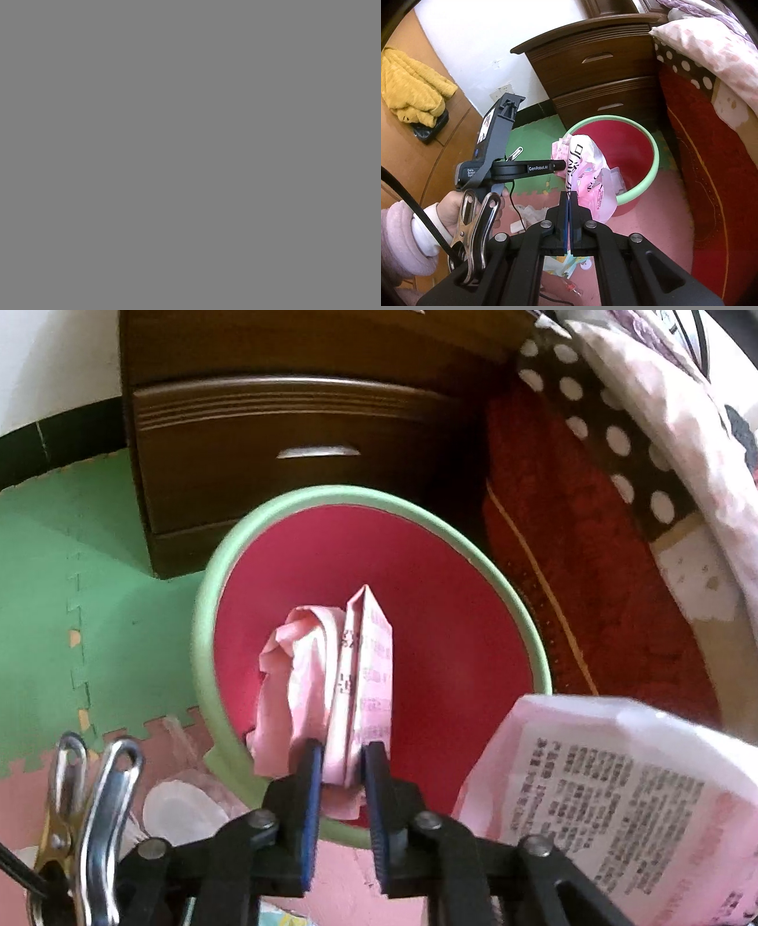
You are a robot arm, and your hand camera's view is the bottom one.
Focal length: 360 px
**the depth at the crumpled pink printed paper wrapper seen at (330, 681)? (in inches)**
Maybe 4.6 inches.

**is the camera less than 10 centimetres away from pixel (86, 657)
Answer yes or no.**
no

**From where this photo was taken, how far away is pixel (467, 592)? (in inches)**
It's 12.0 inches away.

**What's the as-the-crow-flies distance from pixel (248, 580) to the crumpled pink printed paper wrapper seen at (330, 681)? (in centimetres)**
I'd say 13.8 centimetres.

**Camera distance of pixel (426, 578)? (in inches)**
The depth is 12.5 inches.

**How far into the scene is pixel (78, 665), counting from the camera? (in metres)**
That's 0.334 metres.

